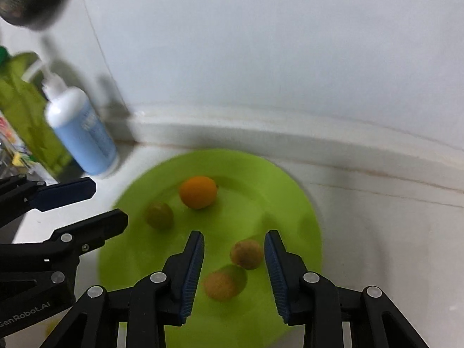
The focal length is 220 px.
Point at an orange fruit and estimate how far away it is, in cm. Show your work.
Position in the image: (198, 192)
Edges: (182, 200), (215, 184)
Span in pixels = √((215 - 182)² + (200 - 184)²) = 37 px
Physical span ≈ 3.7 cm
Distance = focal length · physical span / span in pixels = 220 · 3.7 / 37 = 22.0 cm
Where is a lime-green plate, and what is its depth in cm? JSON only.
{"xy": [259, 199], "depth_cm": 21.9}
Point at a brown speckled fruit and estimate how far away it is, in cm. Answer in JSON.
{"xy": [247, 254], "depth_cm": 16.7}
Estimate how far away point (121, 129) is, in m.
0.295
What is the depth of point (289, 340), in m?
0.142
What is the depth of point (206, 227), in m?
0.211
